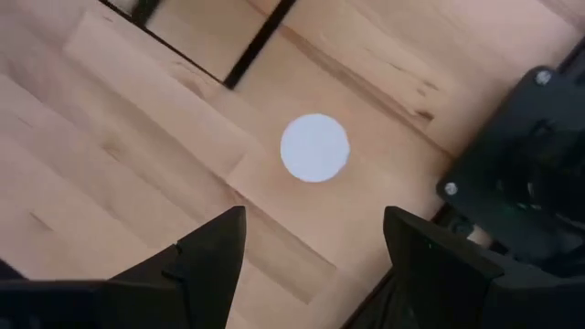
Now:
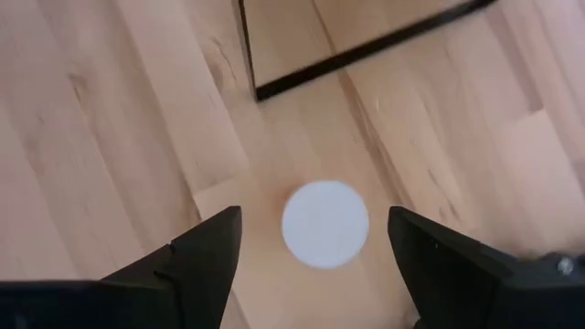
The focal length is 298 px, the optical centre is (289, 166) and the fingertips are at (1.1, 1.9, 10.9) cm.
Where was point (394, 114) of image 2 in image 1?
[341, 36]
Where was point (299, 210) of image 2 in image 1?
[289, 147]
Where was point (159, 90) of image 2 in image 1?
[163, 122]
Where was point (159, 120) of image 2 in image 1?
[175, 143]
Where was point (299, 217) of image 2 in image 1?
[295, 152]
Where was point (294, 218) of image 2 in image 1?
[291, 153]
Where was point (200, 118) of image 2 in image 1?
[200, 125]
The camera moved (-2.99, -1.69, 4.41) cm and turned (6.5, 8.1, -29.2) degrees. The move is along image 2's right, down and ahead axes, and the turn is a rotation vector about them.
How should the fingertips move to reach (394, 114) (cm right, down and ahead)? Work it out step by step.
Same point in image 1: (341, 36)
Lens distortion: small
Corrected for the turn = (341, 36) rotated by (-6.5, -8.1, 29.2) degrees = (344, 105)
Shift in x = 344 - 394 = -50 px
Pixels from centre = 344 - 289 = 55 px
Depth = (focal length × move right - pixels from centre × move ahead) / shift = (298 × (-2.99) - 55 × 4.41) / (-50) = (-891.02 - 242.55) / (-50) = -1133.57 / (-50) = 22.7 cm
Right of the camera = (x - centre x) × depth / focal length = (394 - 289) × 22.7 / 298 = 8.0 cm
Down from the camera = (y - centre y) × depth / focal length = (114 - 166) × 22.7 / 298 = -4.0 cm
Offset = (right, down, depth) - fingertips = (8.0, -4.0, 22.7) - (1.1, 1.9, 10.9) = (6.9, -5.9, 11.8) cm
Between the fingers? no
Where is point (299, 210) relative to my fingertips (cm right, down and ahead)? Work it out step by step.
Same point in image 1: (289, 147)
Lens distortion: small
Corrected for the turn = (289, 147) rotated by (-6.5, -8.1, 29.2) degrees = (249, 171)
Shift in x = 249 - 299 = -50 px
Pixels from centre = 249 - 289 = -40 px
Depth = (focal length × move right - pixels from centre × move ahead) / shift = (298 × (-2.99) - (-40) × 4.41) / (-50) = (-891.02 - (-176.4)) / (-50) = -714.62 / (-50) = 14.3 cm
Right of the camera = (x - centre x) × depth / focal length = (299 - 289) × 14.3 / 298 = 0.5 cm
Down from the camera = (y - centre y) × depth / focal length = (210 - 166) × 14.3 / 298 = 2.1 cm
Offset = (right, down, depth) - fingertips = (0.5, 2.1, 14.3) - (1.1, 1.9, 10.9) = (-0.6, 0.2, 3.4) cm
Between the fingers? no
